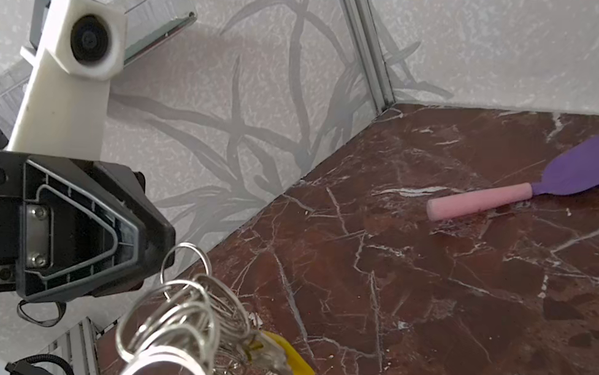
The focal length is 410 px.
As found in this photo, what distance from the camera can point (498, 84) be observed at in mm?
756

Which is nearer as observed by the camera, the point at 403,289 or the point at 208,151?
the point at 403,289

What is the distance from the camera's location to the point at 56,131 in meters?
0.194

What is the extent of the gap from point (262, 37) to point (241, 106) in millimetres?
116

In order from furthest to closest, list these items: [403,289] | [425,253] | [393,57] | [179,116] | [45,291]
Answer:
[393,57], [179,116], [425,253], [403,289], [45,291]

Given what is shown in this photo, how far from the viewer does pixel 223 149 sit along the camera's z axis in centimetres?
80.5

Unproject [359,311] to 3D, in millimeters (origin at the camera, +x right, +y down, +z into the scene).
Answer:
(65, 136, 498)

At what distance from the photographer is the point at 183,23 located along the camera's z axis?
0.610 m

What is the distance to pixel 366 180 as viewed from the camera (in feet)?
2.358

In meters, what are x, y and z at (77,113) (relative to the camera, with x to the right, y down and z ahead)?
(-0.114, -0.037, 0.201)

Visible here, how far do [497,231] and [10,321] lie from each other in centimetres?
77.2

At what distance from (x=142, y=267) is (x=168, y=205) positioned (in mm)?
639

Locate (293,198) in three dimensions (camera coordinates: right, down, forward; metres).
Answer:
(-0.016, 0.021, 0.764)

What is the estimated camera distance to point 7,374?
1.229ft

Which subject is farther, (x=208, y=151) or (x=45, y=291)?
(x=208, y=151)

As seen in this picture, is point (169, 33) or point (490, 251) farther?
point (169, 33)

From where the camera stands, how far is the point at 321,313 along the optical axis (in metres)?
0.516

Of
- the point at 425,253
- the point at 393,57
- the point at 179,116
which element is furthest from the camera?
the point at 393,57

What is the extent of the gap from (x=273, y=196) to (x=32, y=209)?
28.06 inches

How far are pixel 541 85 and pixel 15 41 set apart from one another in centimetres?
76.6

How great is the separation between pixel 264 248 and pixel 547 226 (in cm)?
34.9

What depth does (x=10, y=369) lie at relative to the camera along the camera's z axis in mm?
381

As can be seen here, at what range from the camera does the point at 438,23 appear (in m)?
0.780
